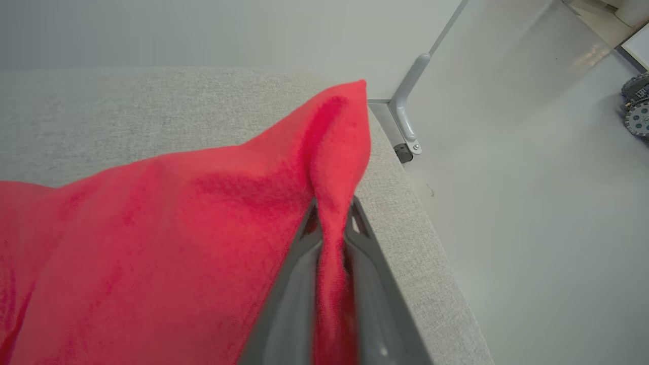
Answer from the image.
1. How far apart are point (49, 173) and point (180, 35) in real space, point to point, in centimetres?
40.1 centimeters
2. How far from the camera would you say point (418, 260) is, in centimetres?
22.0 centimeters
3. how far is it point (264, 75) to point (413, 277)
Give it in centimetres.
26.5 centimeters
